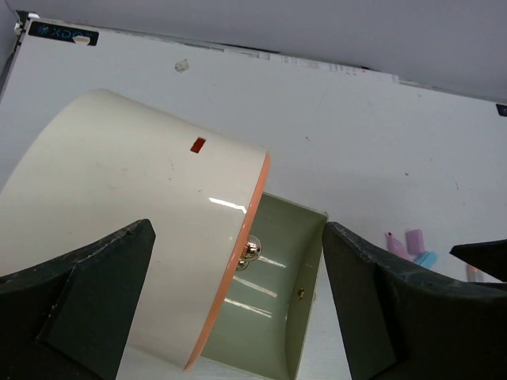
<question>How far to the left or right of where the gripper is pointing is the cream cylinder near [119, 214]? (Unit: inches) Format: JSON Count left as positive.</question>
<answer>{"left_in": 3.3}</answer>
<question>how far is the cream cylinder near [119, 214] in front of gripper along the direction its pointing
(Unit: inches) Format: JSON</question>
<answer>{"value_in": 1.7}</answer>
